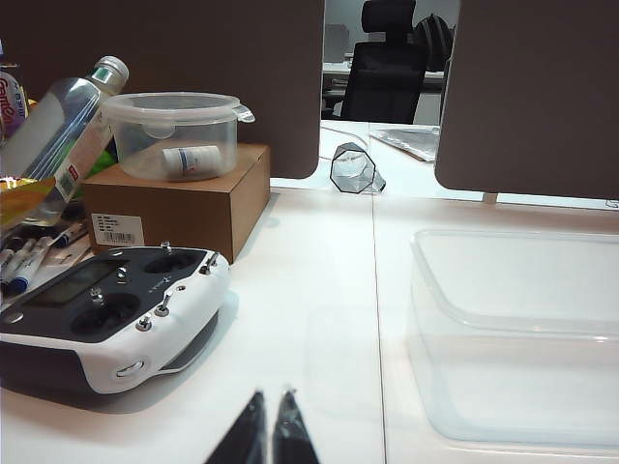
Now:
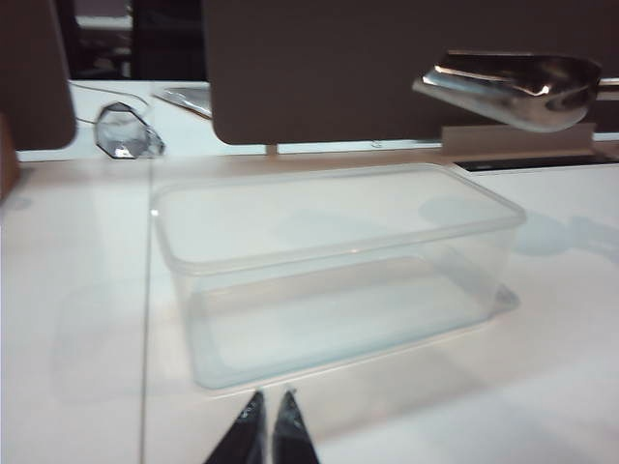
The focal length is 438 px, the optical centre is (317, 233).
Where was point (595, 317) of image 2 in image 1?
out of view
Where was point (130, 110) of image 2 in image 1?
[361, 150]
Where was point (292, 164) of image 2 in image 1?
[514, 216]
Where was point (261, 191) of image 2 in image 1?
[507, 245]
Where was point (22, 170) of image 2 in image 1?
[271, 194]
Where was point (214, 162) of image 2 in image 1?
[429, 205]
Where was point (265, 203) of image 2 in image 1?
[509, 258]
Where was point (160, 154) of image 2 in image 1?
[379, 191]
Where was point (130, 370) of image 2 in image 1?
[369, 396]
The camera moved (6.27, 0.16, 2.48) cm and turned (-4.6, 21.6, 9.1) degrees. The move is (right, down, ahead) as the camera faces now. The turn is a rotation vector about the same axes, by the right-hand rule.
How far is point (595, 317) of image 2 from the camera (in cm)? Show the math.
Same point in image 1: out of view, so can't triangulate
Estimated depth: about 41.0 cm
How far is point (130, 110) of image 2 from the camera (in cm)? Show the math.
Same point in image 1: (361, 150)
Lens distortion: small
Without the rotation = (361, 150) rotated by (4.6, -21.6, -9.1) degrees = (174, 116)
Disparity in x = 174 - 130 = 44 px
Pixels from centre = 174 - 317 = -143 px
Depth = (focal length * move right - pixels from centre * move ahead) / disparity = (438 * 6.27 - (-143) * 2.48) / 44 = (2746.26 - (-354.64)) / 44 = 3100.9 / 44 = 70.5 cm
